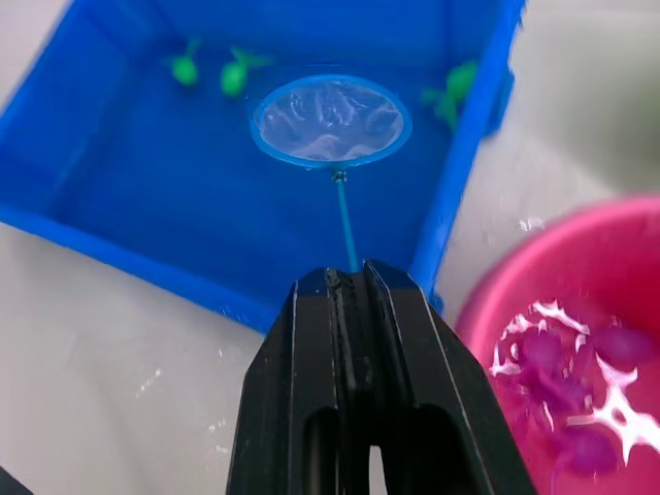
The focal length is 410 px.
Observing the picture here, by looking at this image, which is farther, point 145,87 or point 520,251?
point 145,87

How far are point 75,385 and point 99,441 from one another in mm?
42

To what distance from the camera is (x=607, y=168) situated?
0.731 ft

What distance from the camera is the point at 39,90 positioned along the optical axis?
0.831ft

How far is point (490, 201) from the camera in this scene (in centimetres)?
23.3

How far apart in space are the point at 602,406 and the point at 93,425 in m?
0.286

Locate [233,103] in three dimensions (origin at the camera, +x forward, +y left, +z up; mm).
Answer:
(278, 67, 97)

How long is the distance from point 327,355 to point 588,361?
0.574ft

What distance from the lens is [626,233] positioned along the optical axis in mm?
144

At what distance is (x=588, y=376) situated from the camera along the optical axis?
181mm

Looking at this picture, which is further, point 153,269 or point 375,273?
point 153,269

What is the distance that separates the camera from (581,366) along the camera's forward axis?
0.600 ft

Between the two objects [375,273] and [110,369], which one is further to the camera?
[110,369]

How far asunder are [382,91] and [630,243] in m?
0.128

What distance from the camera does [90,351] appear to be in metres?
0.269

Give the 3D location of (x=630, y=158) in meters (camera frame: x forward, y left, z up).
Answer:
(0.221, -0.167, 0.048)

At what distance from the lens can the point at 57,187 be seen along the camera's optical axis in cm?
27.7

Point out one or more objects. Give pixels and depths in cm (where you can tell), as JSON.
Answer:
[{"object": "net", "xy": [330, 121]}, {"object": "pink bucket", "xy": [578, 340], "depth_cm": 18.7}]
